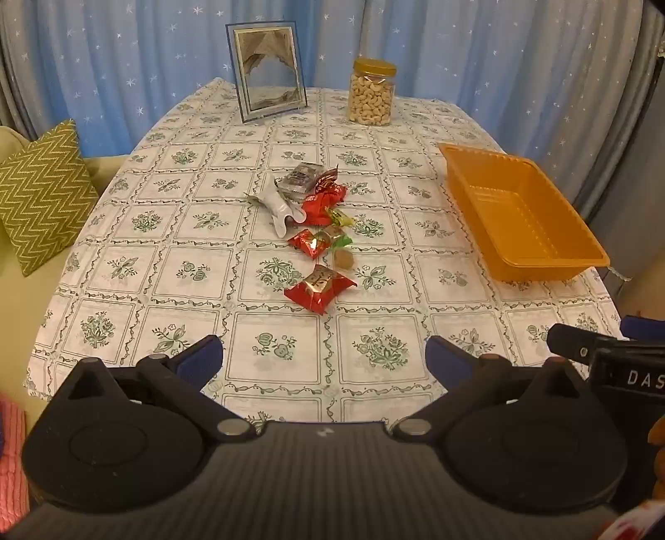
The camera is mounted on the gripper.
Q1. Pixel (x=561, y=100) — depth, in centimetres?
A1. 83.1

Q2. How far is pixel (x=575, y=242) from me, looking through this camera, in centimetres?
A2. 36.1

Q3. the depth at pixel (x=550, y=442), in centimetres?
A3. 4.3

Q4. Next: pixel (x=251, y=433) or pixel (x=298, y=252), which is closer to the camera?
A4. pixel (x=251, y=433)

Q5. Farther one, pixel (x=356, y=291) or pixel (x=427, y=395)?
A5. pixel (x=356, y=291)

Q6. For the log: distance between pixel (x=298, y=252) and pixel (x=251, y=433), in centimetres?
A6. 30.9

